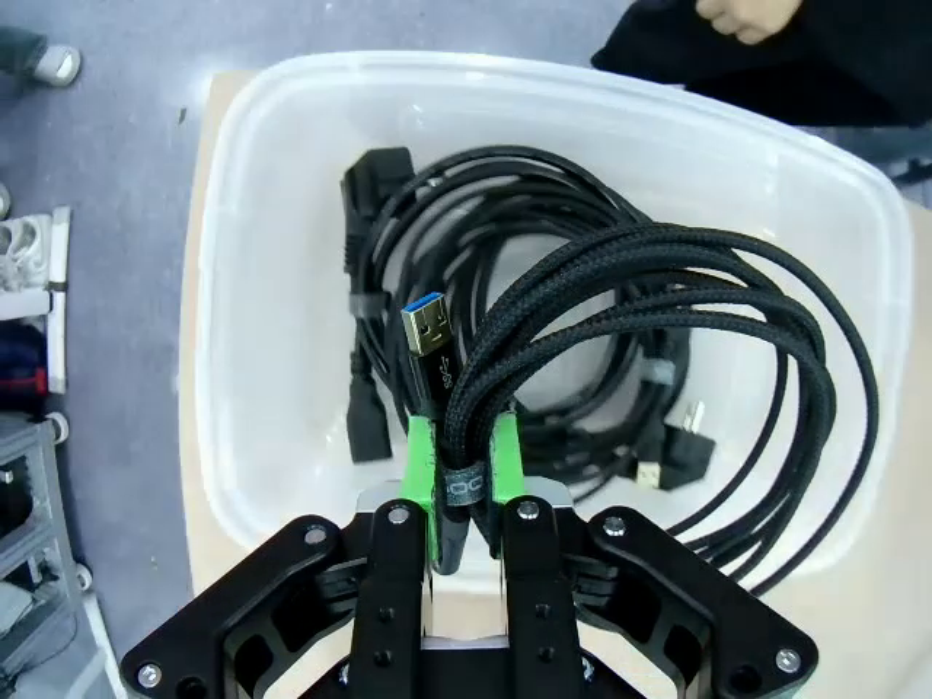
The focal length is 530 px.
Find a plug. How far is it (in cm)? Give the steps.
Pixel: (367, 423)
Edges: (355, 351), (372, 460)
Size in pixels = √((372 − 355)² + (460 − 351)²) = 110 px
Physical size ≈ 6.0 cm
Distance = focal length × physical size ÷ size in pixels = 530 × 6.0 ÷ 110 = 28.9 cm
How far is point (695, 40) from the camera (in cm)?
54.9
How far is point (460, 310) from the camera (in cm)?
27.4
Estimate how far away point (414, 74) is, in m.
0.19
